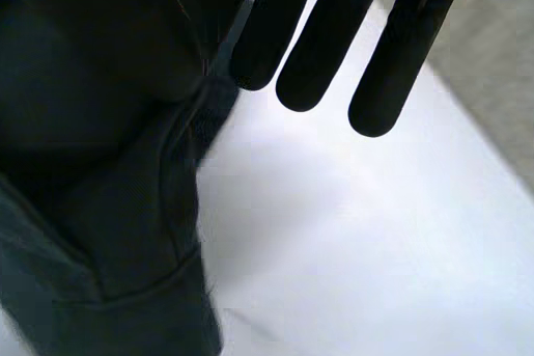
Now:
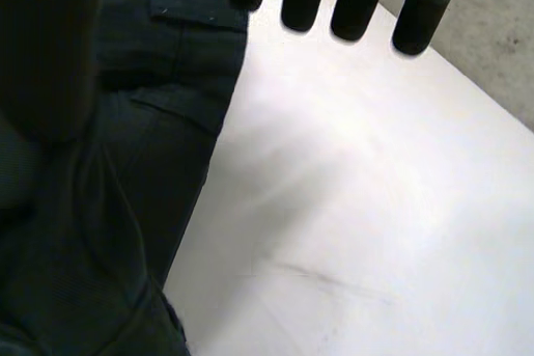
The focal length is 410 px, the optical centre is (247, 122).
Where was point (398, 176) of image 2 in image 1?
[380, 244]
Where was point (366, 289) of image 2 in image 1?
[305, 354]
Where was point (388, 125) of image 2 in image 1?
[387, 187]
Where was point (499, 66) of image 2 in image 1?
[531, 148]
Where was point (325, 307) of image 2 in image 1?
out of view
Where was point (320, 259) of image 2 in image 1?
[267, 313]
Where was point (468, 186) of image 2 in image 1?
[456, 269]
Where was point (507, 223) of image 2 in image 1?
[488, 318]
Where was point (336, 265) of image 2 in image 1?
[281, 322]
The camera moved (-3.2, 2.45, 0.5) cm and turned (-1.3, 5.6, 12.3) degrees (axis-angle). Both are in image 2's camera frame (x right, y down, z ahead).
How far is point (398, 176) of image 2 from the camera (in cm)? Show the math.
In image 1: (380, 244)
Lens distortion: small
With the camera's turn undone = (380, 244) rotated by (1.3, -5.6, -12.3) degrees = (358, 205)
Disparity in x = 358 - 398 = -40 px
Pixels from centre = 358 - 247 = 111 px
Depth = (focal length * move right - pixels from centre * move ahead) / disparity = (410 * (-3.2) - 111 * 0.5) / (-40) = (-1312 - 55.5) / (-40) = -1367.5 / (-40) = 34.2 cm
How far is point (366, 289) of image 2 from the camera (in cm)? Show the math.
In image 1: (305, 354)
Lens distortion: small
With the camera's turn undone = (305, 354) rotated by (1.3, -5.6, -12.3) degrees = (310, 326)
Disparity in x = 310 - 366 = -56 px
Pixels from centre = 310 - 247 = 63 px
Depth = (focal length * move right - pixels from centre * move ahead) / disparity = (410 * (-3.2) - 63 * 0.5) / (-56) = (-1312 - 31.5) / (-56) = -1343.5 / (-56) = 24.0 cm
